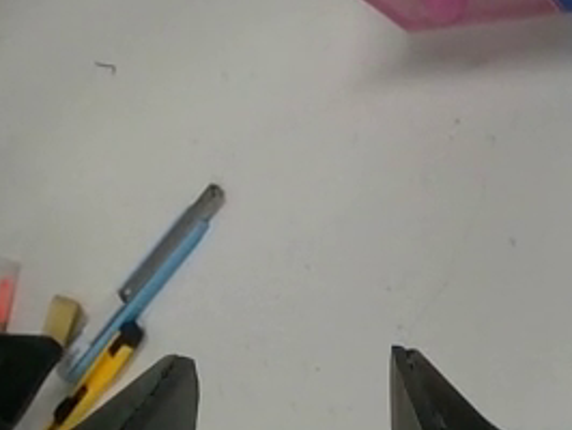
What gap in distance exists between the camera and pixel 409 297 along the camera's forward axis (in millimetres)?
357

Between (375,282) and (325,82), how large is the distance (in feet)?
0.337

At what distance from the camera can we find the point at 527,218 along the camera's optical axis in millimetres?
331

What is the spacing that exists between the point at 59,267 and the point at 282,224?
167mm

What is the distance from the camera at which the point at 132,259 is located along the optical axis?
1.538 feet

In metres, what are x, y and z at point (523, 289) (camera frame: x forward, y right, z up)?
(0.326, 0.092, -0.029)

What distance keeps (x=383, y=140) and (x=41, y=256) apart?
0.794 feet

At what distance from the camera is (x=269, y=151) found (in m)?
0.423

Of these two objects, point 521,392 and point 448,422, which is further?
point 521,392

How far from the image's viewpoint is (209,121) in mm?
454

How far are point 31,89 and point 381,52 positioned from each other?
268mm

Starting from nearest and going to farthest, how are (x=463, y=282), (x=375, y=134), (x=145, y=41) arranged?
(x=463, y=282), (x=375, y=134), (x=145, y=41)

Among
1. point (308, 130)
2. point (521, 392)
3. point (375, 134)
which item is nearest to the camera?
point (521, 392)

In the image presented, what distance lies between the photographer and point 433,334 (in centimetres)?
34.6

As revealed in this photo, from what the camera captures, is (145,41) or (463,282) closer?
(463,282)

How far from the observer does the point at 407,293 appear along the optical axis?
358 mm

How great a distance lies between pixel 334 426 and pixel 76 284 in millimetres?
197

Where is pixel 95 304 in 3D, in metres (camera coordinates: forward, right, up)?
(0.479, -0.106, -0.050)

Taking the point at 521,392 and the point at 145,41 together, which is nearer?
the point at 521,392

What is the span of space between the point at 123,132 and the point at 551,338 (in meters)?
0.280

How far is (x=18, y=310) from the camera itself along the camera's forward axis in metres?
0.523

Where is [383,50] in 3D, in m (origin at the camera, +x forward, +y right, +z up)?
(0.393, 0.045, 0.075)

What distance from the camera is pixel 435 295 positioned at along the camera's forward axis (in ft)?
1.146
